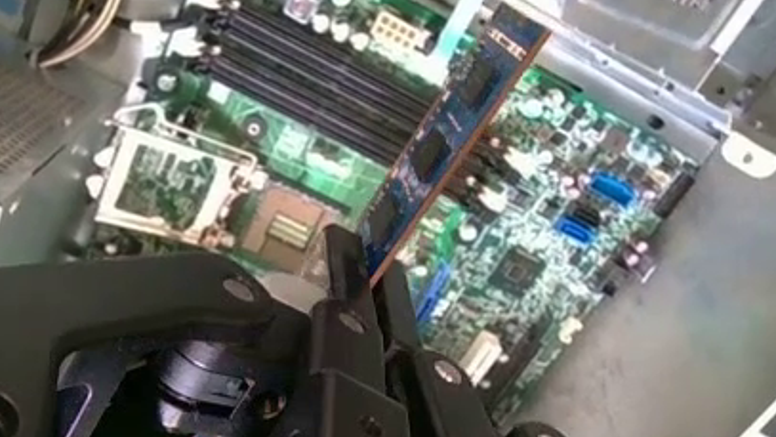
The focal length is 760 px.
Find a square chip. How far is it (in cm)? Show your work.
Pixel: (517, 271)
Edges: (503, 291), (530, 253)
Apparent span = √((530 − 503)² + (291 − 253)²) = 47 px
True span ≈ 2.3 cm
Distance from the camera = focal length × true span / apparent span = 760 × 2.3 / 47 = 37.2 cm
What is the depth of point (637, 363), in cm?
34.3
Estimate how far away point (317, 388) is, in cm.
10.0
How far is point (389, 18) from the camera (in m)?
0.311
